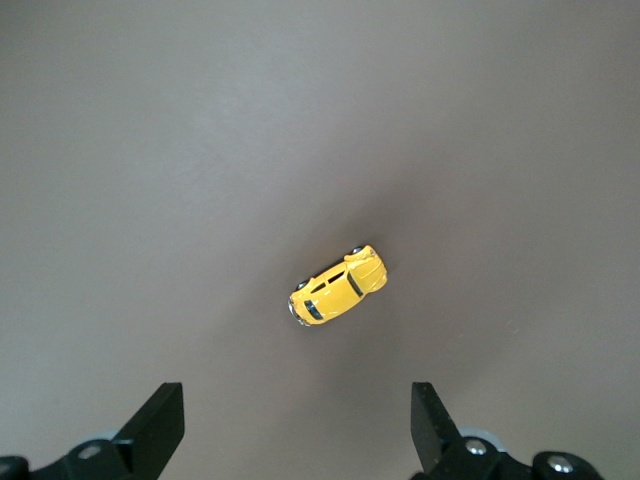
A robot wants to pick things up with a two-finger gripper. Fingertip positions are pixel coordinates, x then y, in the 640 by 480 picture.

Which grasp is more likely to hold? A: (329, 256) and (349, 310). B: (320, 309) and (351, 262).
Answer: A

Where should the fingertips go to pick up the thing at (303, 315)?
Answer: [[324, 251], [350, 317]]

